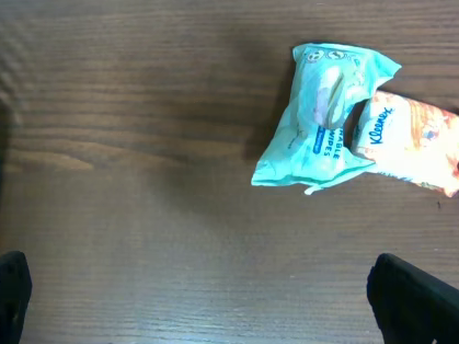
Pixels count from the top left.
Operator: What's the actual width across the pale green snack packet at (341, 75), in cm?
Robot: 6.0
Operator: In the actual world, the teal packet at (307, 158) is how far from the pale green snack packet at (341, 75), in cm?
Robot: 6.4
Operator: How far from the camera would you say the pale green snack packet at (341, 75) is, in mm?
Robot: 240
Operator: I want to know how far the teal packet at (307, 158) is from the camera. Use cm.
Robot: 22.6
